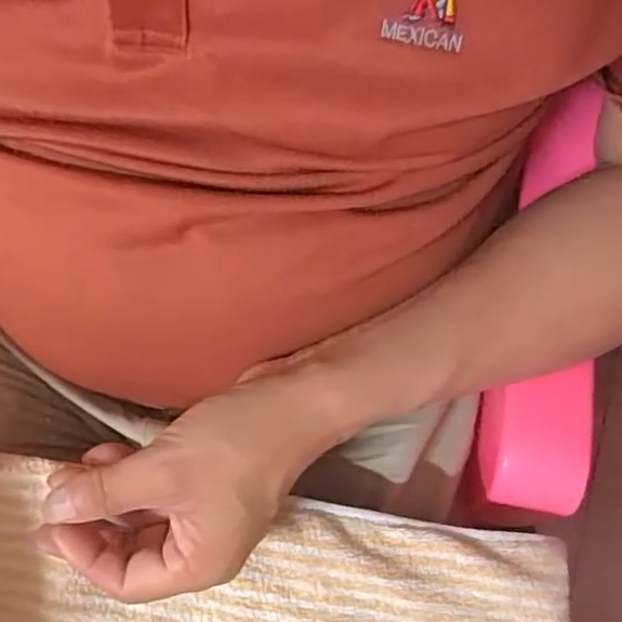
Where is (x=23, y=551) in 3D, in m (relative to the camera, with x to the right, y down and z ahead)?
(-0.145, 0.123, 0.328)

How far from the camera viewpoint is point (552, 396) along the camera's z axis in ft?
1.087

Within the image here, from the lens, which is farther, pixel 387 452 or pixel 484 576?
pixel 387 452

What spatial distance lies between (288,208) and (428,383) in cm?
9.7

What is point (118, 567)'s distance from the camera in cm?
27.9

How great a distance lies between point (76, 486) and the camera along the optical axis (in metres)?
0.279

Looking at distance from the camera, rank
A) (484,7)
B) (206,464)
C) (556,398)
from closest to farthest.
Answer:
(484,7) < (206,464) < (556,398)

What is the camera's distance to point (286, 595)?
310 millimetres

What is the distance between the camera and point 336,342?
0.298 meters

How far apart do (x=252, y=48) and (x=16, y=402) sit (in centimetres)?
27.3

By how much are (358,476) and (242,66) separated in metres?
0.215

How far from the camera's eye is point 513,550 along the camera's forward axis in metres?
0.307

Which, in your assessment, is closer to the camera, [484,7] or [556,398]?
[484,7]

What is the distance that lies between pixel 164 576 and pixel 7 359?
20.3cm

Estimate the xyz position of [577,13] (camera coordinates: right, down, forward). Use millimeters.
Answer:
(88, -98, 216)

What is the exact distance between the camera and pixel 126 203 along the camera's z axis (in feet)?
0.886

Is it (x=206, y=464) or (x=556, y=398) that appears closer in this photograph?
(x=206, y=464)

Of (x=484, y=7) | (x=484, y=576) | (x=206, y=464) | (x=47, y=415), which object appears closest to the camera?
(x=484, y=7)

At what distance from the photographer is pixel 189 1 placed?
23.0cm

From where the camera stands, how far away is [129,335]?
1.009 feet

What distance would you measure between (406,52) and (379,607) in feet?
0.807

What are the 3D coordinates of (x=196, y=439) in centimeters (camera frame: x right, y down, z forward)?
(-4.6, 5.3, 26.3)

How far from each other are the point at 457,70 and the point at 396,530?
21.3cm
